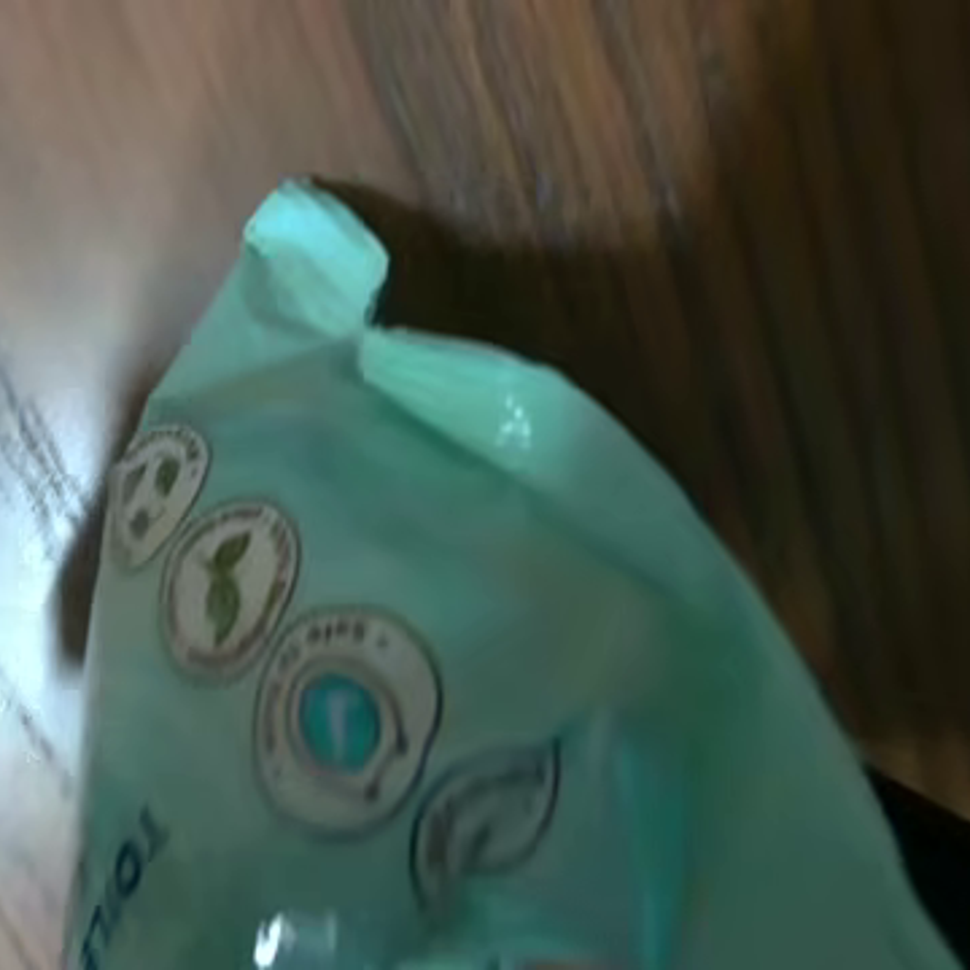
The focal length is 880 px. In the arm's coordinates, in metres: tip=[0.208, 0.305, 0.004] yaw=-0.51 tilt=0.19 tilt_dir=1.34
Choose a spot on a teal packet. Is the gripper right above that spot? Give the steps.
Teal packet: at (467, 750)
Spot straight below the gripper: (369, 715)
Error right in the picture ≈ 0.009 m
Error up in the picture ≈ 0.029 m (measured parallel to the ground, though from here the point appears below the landing spot)
Picture right, in the arm's axes = (cos(yaw), sin(yaw)) = (cos(-0.51), sin(-0.51)) = (0.873, -0.488)
Picture up, in the arm's axes = (-sin(yaw), cos(yaw)) = (0.488, 0.873)
Move = error right × picture right + error up × picture up = 0.009 × (0.873, -0.488) + 0.029 × (0.488, 0.873) = (0.022, 0.021) m
Target = tip + move = (0.208, 0.305) + (0.022, 0.021) = (0.230, 0.326) m
Length of the move = √(0.022² + 0.021²) = 0.030 m
Lined up (within 0.02 m)? 0.030 ≥ 0.02, so no
